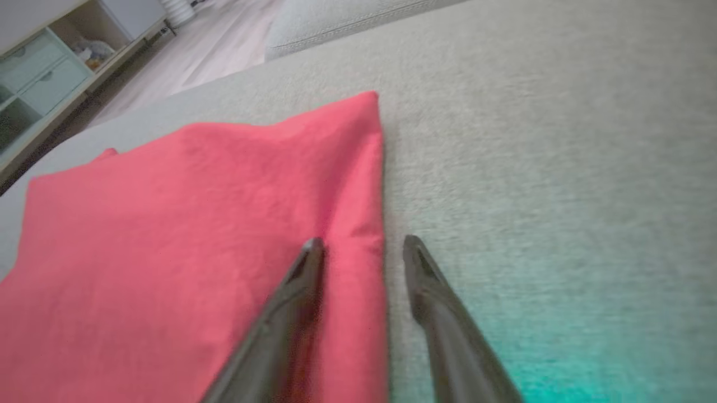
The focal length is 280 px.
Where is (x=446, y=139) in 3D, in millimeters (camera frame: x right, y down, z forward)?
(38, -37, 122)

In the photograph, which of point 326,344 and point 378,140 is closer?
point 326,344

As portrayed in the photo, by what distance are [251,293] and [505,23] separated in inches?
8.33

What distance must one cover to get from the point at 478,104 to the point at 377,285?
0.099 m

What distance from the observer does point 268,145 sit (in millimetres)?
116

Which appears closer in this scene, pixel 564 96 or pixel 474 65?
pixel 564 96

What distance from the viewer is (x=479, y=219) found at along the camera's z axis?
97mm

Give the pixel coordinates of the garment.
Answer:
(168, 235)

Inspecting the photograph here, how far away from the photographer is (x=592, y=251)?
81 millimetres

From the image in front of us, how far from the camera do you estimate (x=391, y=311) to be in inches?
3.61

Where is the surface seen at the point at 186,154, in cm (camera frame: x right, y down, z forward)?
(-7.3, -3.0, 11.6)

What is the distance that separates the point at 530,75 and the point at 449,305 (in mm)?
124

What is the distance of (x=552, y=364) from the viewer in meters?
0.070

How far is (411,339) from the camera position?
3.33 inches

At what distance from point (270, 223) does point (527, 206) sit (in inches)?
3.63

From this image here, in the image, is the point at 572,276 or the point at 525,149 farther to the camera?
the point at 525,149

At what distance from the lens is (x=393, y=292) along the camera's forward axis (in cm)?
9.5

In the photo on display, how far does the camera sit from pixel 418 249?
9.3 centimetres
